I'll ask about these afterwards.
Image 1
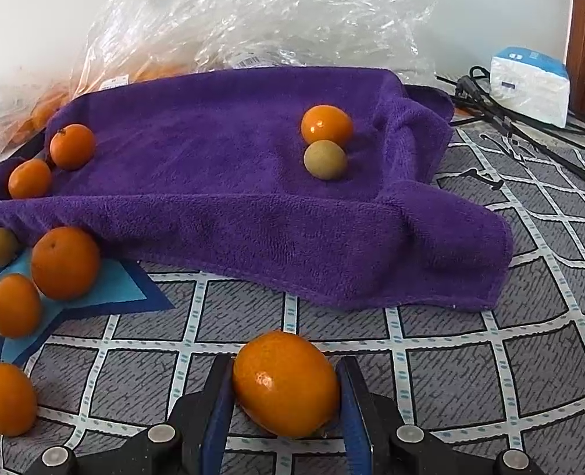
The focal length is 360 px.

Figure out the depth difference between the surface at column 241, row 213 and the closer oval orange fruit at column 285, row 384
Close to 51 millimetres.
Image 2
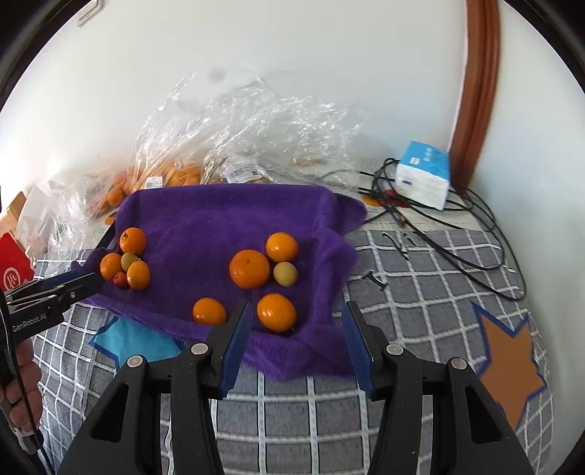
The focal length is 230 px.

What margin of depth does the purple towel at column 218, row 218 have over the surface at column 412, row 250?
Looks like 44 millimetres.
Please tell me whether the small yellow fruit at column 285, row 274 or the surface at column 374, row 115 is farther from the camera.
The surface at column 374, row 115 is the more distant one.
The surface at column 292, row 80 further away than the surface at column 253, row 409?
Yes
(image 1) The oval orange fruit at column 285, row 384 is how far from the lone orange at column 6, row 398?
It comes to 115 millimetres.
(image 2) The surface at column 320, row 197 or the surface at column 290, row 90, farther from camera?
The surface at column 290, row 90 is deeper.
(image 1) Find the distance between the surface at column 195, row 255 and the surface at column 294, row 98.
It comes to 193 millimetres.
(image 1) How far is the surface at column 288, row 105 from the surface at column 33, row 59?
I get 466 millimetres.
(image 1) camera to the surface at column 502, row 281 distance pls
139 millimetres, roughly.
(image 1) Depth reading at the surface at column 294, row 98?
Estimated at 299 millimetres.
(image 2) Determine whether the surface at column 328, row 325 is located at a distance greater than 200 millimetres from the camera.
No
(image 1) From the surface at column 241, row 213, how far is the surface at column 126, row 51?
About 375 millimetres apart.
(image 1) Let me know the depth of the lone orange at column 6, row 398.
Approximately 98 millimetres.
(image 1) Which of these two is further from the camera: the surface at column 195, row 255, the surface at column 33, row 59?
My answer is the surface at column 33, row 59.
